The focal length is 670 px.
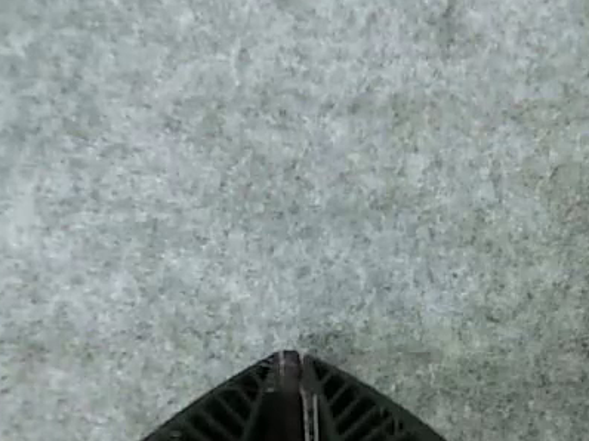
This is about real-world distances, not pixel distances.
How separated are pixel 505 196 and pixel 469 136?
1.3cm

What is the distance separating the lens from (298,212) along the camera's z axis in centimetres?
13.1

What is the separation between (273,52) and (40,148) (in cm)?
5.0

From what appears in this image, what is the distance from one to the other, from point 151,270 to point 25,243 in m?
0.03

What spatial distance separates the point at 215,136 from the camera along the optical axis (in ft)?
0.44

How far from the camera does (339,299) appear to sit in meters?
0.13

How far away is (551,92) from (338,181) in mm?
44

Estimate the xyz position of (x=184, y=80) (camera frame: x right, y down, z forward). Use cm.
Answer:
(-2.2, -2.8, 13.7)

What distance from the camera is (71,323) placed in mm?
133

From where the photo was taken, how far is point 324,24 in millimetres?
135

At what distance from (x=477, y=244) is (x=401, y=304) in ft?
0.06

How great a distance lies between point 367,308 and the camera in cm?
12.8

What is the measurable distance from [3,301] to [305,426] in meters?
0.07

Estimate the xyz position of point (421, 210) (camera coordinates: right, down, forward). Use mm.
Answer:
(24, -2, 129)

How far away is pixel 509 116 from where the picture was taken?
0.13 m

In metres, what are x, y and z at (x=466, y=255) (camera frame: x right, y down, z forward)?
(0.033, 0.007, 0.127)

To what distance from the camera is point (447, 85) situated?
13.1 centimetres

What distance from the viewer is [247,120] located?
0.442 feet
